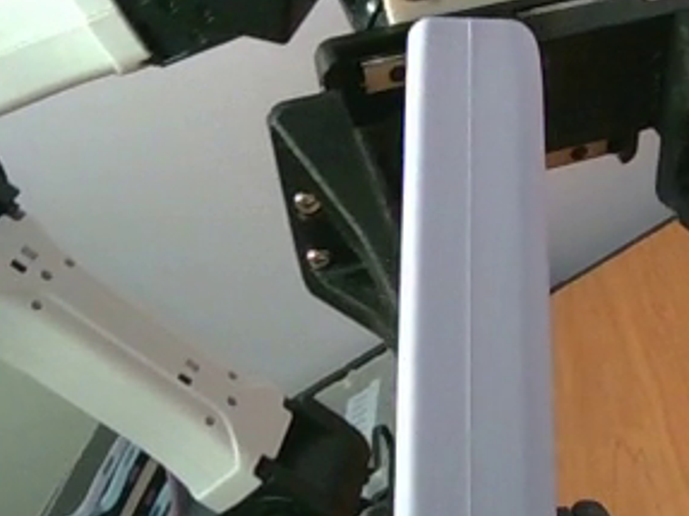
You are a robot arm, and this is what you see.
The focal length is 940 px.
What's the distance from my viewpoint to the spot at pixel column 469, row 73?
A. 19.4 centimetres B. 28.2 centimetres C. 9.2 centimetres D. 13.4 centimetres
C
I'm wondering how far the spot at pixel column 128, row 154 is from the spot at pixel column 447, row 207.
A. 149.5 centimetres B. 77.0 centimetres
B
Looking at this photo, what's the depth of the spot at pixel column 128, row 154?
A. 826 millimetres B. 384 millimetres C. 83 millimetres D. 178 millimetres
A
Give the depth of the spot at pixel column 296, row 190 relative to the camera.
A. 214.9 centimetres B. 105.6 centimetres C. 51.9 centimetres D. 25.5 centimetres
D
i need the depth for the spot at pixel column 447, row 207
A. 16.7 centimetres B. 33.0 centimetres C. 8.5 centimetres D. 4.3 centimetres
C
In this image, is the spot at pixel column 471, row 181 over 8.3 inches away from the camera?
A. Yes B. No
B
